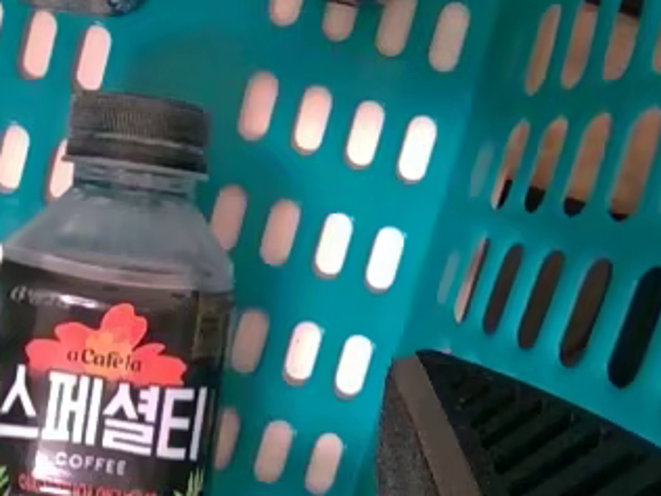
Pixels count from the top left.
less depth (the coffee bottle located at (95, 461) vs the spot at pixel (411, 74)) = The coffee bottle located at (95, 461)
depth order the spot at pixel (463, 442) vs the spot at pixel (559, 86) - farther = The spot at pixel (559, 86)
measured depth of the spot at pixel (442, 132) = 10.9in
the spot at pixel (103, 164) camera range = 8.2in
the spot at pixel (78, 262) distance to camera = 7.7in
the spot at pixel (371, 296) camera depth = 10.9in
